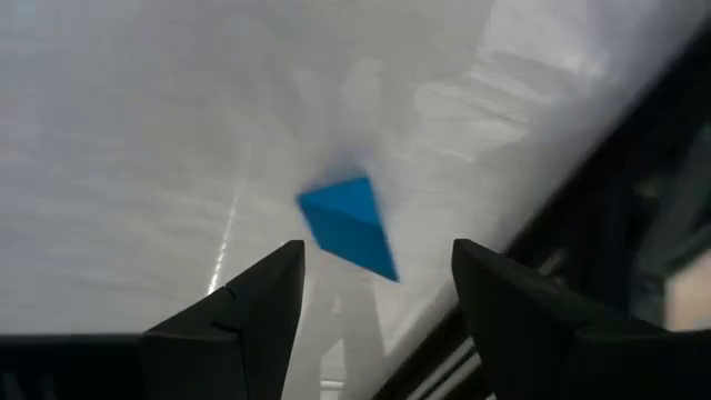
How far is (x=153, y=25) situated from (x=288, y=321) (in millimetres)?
86

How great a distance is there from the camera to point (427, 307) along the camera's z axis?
0.19m

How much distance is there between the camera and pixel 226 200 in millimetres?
135

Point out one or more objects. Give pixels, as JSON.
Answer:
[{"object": "lone blue block", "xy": [347, 226]}]

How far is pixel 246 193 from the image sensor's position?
0.13m

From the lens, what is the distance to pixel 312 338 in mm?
198

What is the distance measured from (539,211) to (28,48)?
7.10 inches

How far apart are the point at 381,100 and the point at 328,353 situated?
155 mm

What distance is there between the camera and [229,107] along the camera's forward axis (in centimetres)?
11.3

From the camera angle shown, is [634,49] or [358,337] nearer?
[634,49]

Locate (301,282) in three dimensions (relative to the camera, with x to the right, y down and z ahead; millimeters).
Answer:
(-14, 22, 98)

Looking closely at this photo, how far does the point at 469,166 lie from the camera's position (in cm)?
13.5

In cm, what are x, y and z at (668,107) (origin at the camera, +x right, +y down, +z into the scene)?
(10.1, -3.0, 11.4)

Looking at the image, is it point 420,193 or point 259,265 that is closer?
point 259,265

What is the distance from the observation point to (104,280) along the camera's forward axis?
0.511ft

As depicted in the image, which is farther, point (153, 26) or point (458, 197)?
point (458, 197)

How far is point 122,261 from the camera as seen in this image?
150 millimetres
